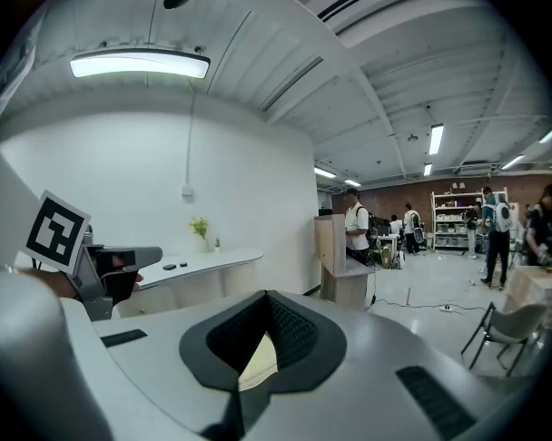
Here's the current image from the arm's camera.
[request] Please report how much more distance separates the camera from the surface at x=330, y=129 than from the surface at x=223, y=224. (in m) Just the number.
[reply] 0.78
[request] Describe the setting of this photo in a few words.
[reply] A large indoor workspace with several people
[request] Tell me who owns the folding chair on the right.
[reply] Can't tell from the photo.
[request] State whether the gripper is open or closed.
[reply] The gripper looks closed, with its fingertips meeting.
